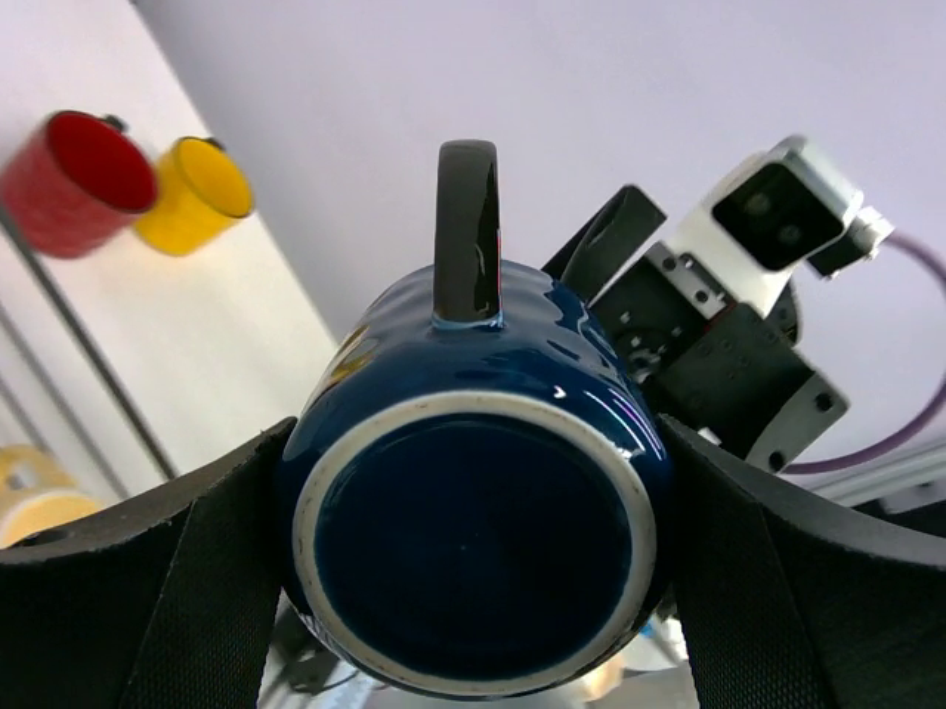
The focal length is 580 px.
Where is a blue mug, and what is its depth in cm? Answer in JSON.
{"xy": [475, 479], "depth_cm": 10.2}
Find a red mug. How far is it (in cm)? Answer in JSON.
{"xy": [70, 198], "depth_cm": 41.7}
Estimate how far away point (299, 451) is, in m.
0.104
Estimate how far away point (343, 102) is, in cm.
74.2
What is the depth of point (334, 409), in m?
0.101
